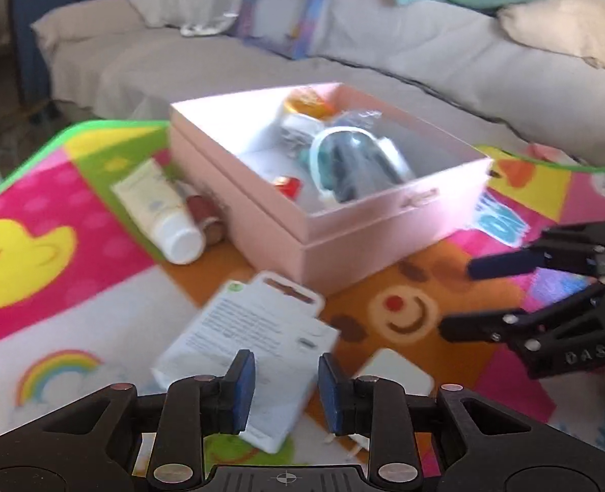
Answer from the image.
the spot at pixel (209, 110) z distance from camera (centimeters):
31.9
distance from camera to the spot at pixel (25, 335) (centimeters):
18.0
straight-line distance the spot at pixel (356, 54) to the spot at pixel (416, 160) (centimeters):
90.6
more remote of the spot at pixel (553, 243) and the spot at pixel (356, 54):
spot at pixel (356, 54)
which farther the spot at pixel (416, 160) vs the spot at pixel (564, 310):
spot at pixel (416, 160)
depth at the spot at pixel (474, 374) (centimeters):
20.3
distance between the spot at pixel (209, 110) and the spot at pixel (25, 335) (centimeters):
23.8
